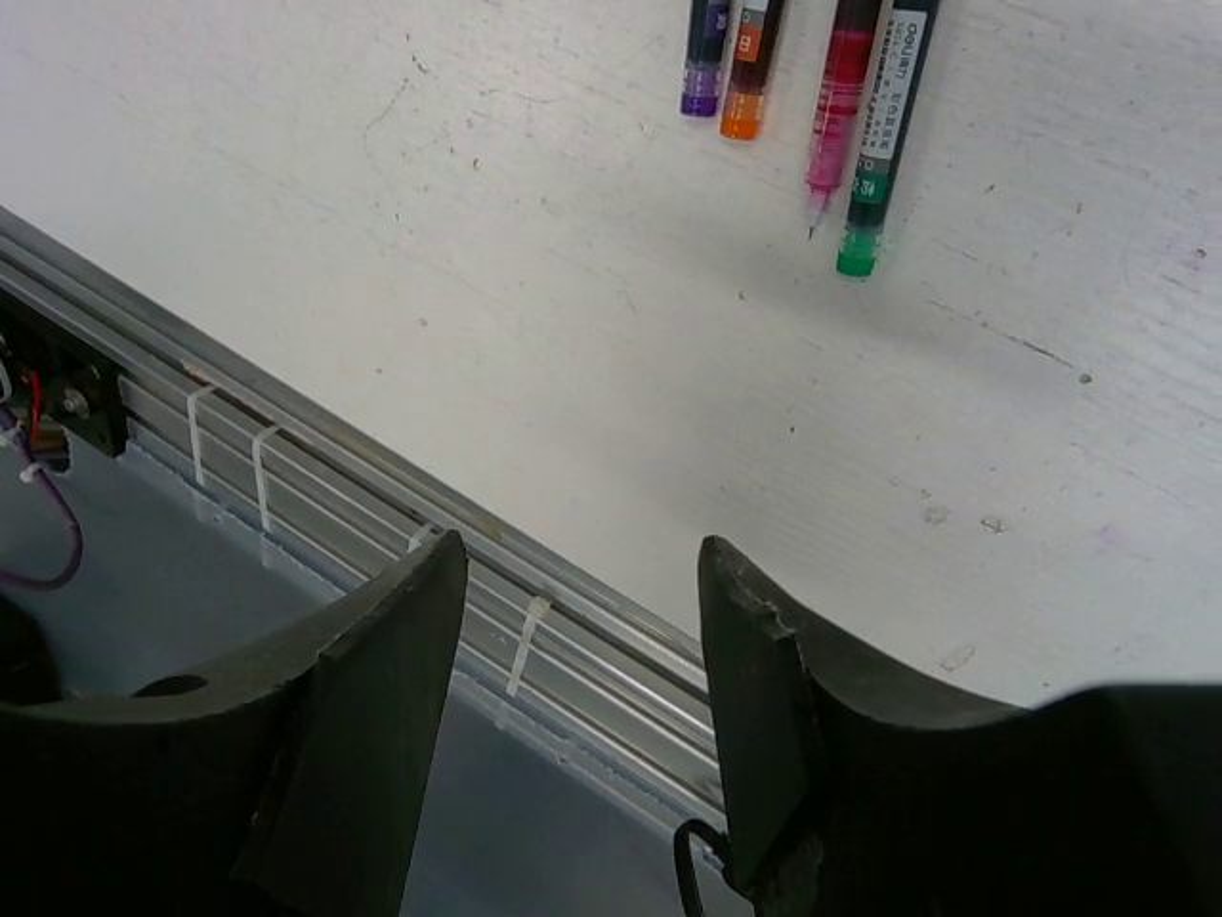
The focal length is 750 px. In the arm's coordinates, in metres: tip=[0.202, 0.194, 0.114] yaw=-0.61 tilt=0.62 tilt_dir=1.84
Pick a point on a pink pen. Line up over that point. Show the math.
Pink pen: at (850, 46)
Going straight down, the gripper lands at: (752, 383)
Error right in the picture: about 0.019 m
Error up in the picture: about 0.089 m
Picture right, in the arm's axes = (cos(yaw), sin(yaw)) = (cos(-0.61), sin(-0.61)) = (0.820, -0.573)
Picture up, in the arm's axes = (-sin(yaw), cos(yaw)) = (0.573, 0.820)
Move = error right * picture right + error up * picture up = 0.019 * (0.820, -0.573) + 0.089 * (0.573, 0.820) = (0.067, 0.062) m
New position = tip + move = (0.202, 0.194) + (0.067, 0.062) = (0.269, 0.256) m
Distance to move = sqrt(0.067^2 + 0.062^2) = 0.091 m
Lined up to begin with (within 0.02 m)? 0.091 >= 0.02, so no
